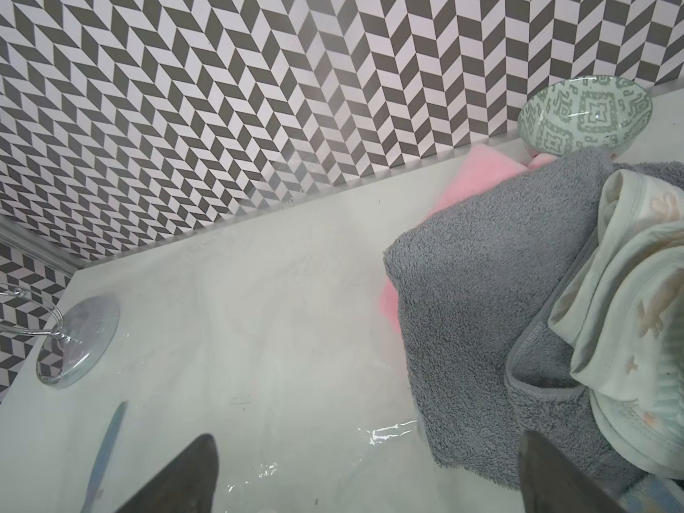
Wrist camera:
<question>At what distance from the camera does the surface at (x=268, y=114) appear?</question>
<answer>About 0.437 meters</answer>
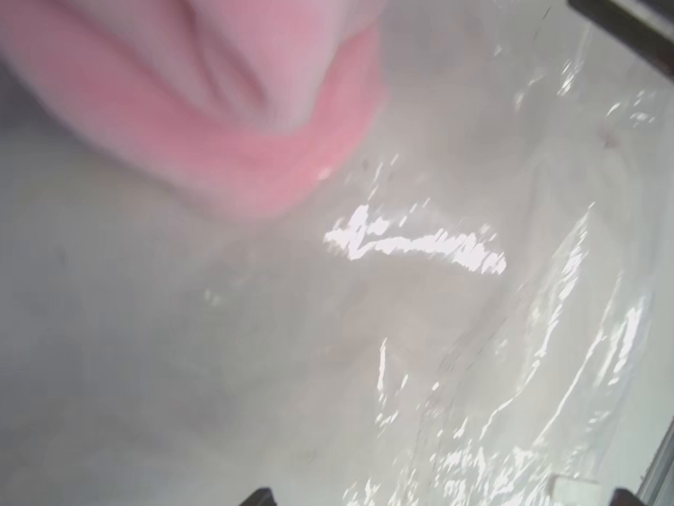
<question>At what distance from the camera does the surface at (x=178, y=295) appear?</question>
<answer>About 0.197 meters</answer>
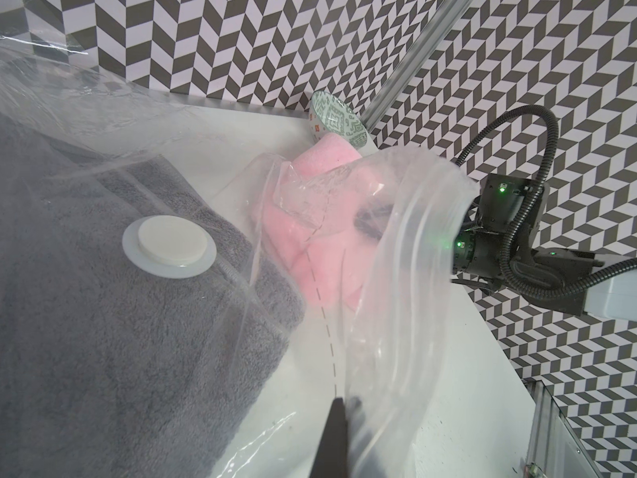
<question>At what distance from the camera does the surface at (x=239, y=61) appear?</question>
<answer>About 0.404 meters</answer>
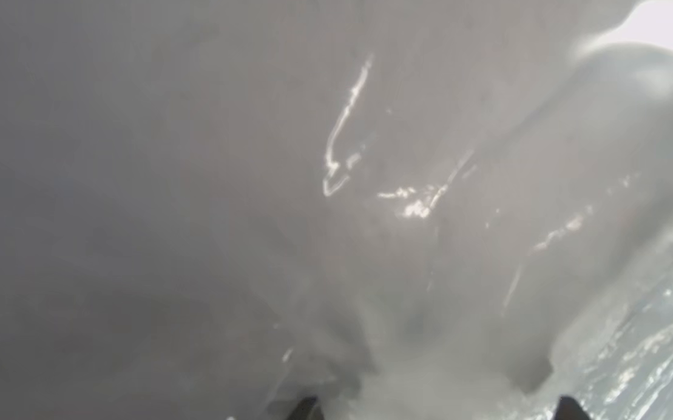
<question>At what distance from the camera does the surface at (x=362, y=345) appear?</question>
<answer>About 0.104 meters</answer>
